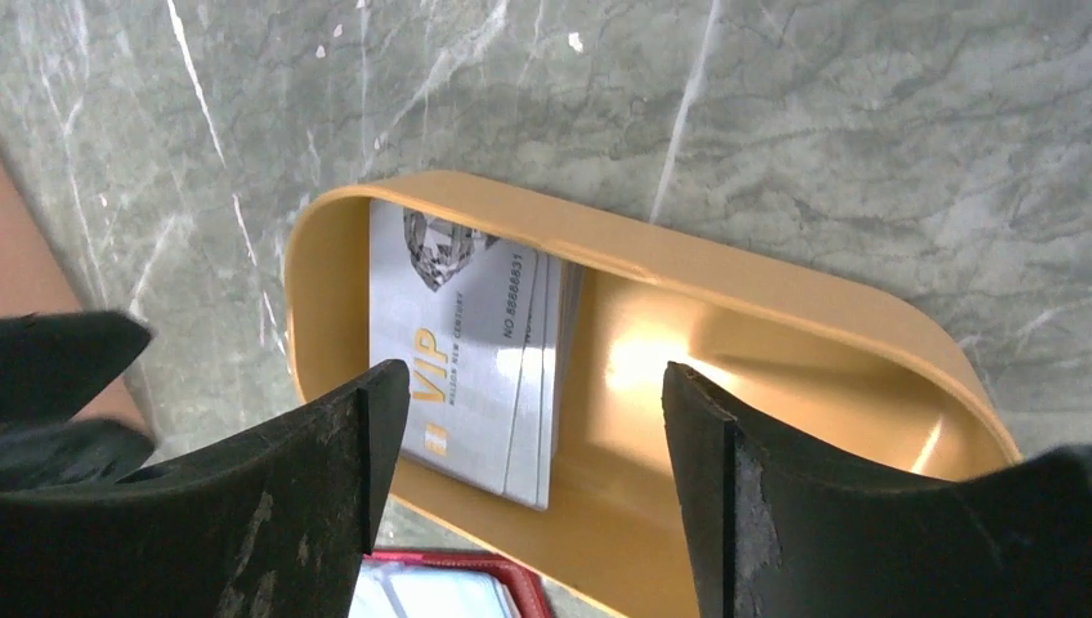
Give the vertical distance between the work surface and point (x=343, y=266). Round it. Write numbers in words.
One inch.

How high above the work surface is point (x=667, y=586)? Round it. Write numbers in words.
One inch.

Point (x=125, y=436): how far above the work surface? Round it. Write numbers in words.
Four inches.

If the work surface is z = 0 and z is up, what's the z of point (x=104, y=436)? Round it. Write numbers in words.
Four inches.

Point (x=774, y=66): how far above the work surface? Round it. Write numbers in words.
Zero inches.

